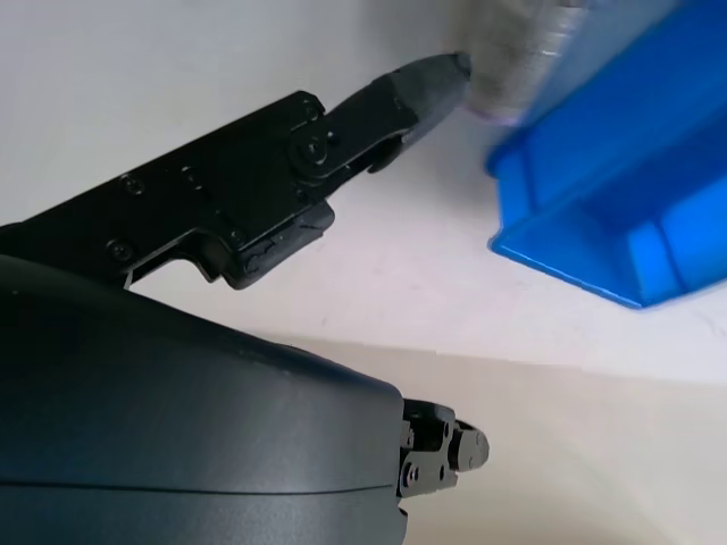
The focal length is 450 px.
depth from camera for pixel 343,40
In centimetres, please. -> Roughly 25.2 centimetres
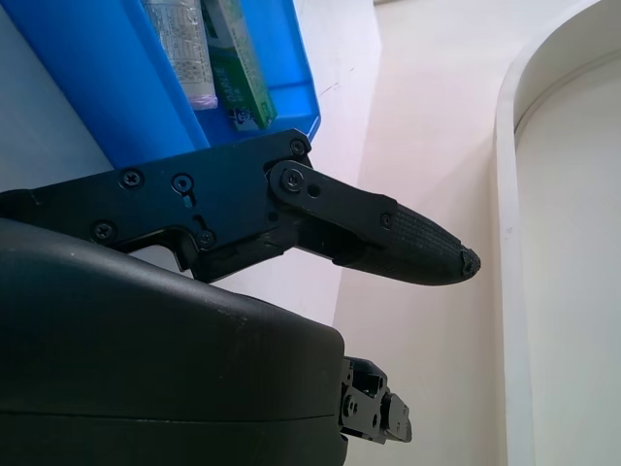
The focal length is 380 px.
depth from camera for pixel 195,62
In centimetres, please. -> Roughly 16.5 centimetres
